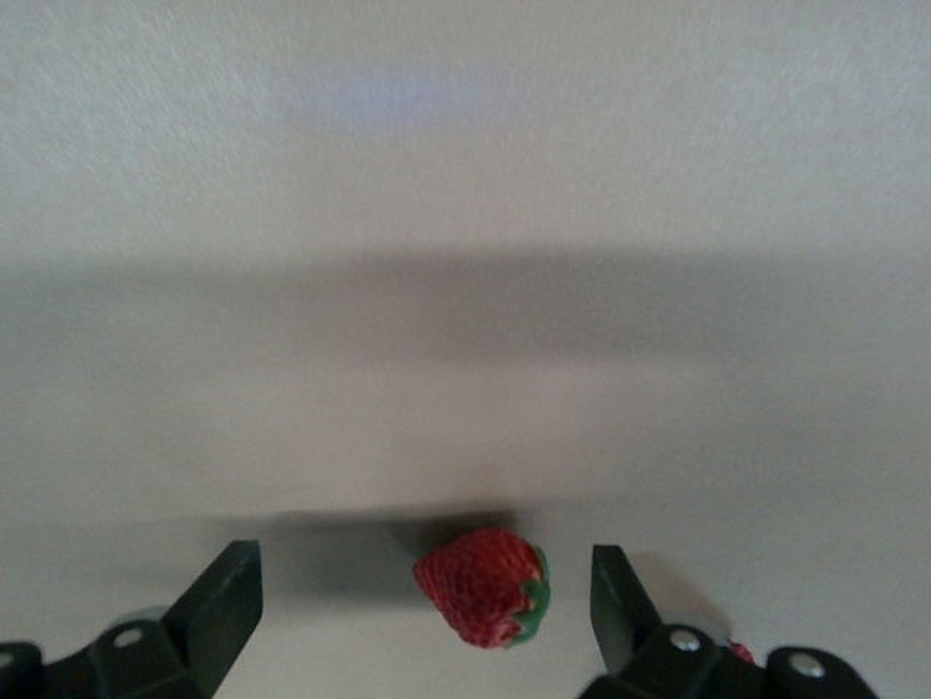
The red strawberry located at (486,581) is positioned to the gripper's right.
